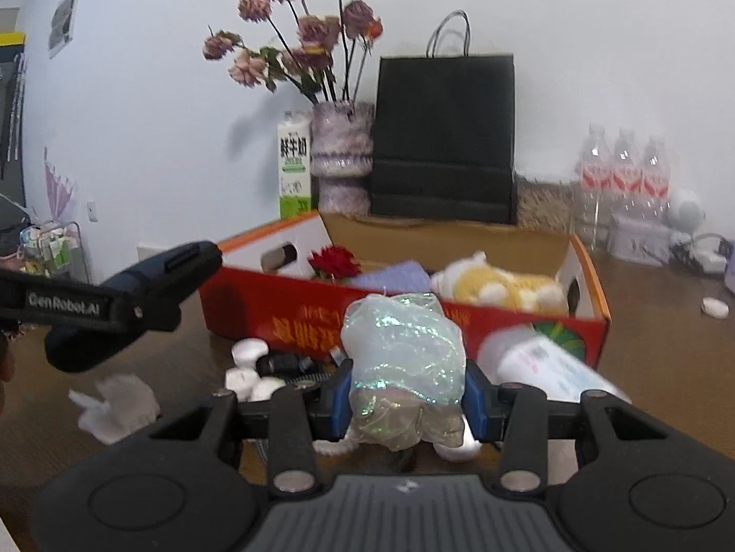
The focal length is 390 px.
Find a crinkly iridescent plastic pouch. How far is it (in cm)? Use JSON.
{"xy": [403, 348], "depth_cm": 13.1}
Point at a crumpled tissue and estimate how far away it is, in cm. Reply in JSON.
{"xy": [116, 406], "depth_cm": 17.2}
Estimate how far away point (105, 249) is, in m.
1.276
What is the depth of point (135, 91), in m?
0.972
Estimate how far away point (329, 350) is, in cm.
28.5
